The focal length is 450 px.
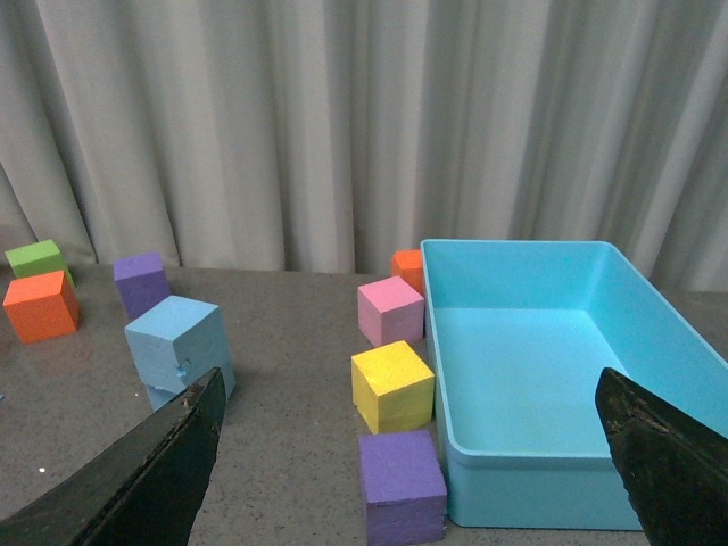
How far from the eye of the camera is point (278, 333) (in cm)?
57.5

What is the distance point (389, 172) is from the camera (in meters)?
0.673

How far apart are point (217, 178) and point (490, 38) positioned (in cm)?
41.2

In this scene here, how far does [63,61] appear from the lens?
55.9cm

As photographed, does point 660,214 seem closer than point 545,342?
No

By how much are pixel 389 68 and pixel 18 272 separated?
57.4cm

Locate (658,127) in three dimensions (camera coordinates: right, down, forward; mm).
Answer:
(407, -209, 622)

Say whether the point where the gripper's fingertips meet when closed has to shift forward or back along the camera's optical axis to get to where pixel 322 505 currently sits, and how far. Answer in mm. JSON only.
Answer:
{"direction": "forward", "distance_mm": 271}

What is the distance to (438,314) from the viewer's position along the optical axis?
609 millimetres

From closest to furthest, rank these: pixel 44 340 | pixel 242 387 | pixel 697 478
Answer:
1. pixel 697 478
2. pixel 242 387
3. pixel 44 340

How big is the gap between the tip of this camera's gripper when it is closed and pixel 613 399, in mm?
44

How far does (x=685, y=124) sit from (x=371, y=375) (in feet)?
1.736

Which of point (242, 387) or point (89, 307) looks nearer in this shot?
point (242, 387)

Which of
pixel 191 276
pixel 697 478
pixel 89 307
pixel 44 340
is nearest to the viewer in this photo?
pixel 697 478

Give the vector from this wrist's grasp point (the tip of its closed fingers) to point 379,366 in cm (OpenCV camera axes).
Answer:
(0.6, 6.0, 32.2)

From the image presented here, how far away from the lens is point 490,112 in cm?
61.9

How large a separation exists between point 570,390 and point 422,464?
0.233 metres

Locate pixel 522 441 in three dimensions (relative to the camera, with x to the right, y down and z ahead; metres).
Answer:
(0.149, 0.154, 0.425)

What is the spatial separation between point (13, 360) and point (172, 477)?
601mm

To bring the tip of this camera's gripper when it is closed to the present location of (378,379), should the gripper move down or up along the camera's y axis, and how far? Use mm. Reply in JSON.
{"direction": "down", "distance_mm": 69}

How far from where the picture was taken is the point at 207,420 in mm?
89

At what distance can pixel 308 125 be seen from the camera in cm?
61.3

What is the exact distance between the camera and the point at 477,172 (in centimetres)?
67.2

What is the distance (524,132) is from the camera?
1.963ft

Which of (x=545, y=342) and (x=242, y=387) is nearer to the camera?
(x=242, y=387)

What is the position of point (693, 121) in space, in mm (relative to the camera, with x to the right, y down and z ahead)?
(421, -202, 575)

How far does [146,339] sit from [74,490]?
361mm
